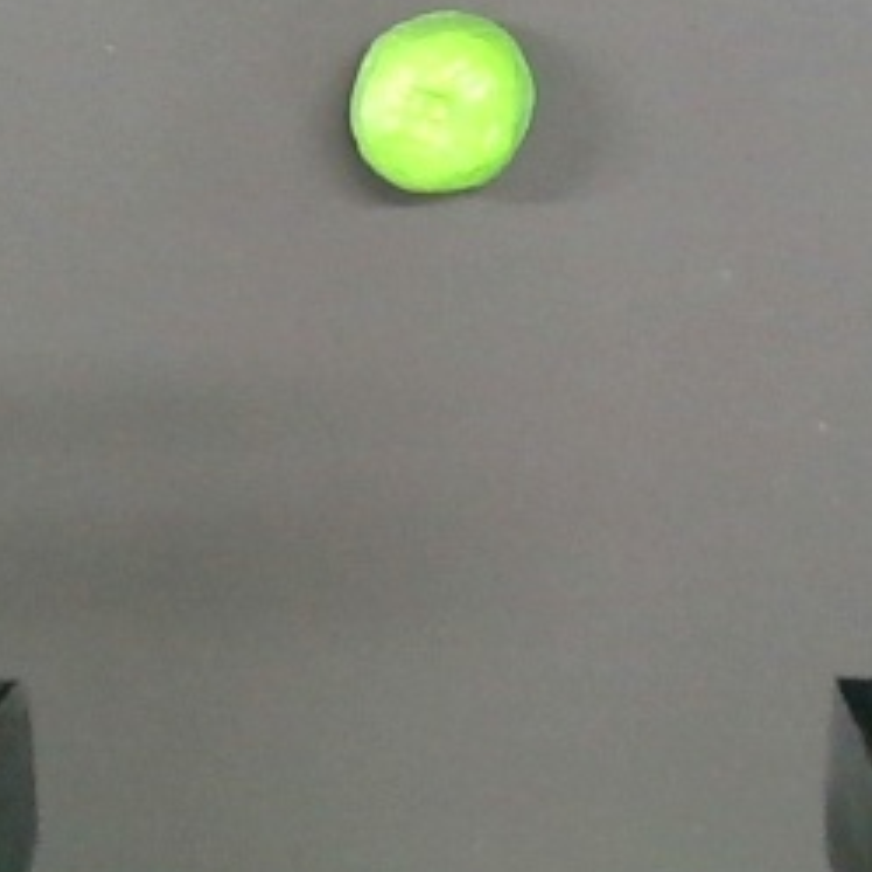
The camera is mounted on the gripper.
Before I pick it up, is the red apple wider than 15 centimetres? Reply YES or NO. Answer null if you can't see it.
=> null
